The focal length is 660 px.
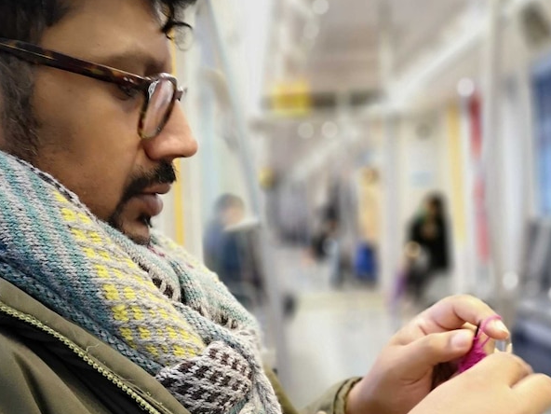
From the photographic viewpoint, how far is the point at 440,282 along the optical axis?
590 cm

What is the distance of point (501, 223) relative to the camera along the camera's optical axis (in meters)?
3.17

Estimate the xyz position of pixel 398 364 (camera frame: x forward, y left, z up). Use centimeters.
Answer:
(90, -17, -22)

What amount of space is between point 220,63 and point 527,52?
3.20m

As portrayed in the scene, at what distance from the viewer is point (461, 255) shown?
8.11m

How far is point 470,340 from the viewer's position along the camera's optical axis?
810 mm

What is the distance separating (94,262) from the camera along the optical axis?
24.4 inches

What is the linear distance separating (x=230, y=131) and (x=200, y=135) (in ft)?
2.04

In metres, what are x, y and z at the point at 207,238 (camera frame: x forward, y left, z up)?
(1.47, 0.15, -0.07)

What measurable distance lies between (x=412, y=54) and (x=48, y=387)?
8889 millimetres

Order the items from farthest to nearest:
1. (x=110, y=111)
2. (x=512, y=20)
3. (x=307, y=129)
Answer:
(x=307, y=129), (x=512, y=20), (x=110, y=111)

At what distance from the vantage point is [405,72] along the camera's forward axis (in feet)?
31.3

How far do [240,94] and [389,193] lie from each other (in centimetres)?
588

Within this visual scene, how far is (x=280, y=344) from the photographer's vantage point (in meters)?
2.00

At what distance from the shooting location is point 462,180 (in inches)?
318

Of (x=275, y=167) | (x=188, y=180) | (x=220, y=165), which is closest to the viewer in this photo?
(x=188, y=180)

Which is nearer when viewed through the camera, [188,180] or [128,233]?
[128,233]

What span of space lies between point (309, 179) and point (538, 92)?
12512 millimetres

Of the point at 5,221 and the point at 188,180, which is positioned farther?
the point at 188,180

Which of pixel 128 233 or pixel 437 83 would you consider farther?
pixel 437 83

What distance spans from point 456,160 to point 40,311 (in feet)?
25.9

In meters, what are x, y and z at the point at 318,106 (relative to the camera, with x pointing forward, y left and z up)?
(7.02, -0.47, 1.07)

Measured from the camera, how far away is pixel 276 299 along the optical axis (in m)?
2.07
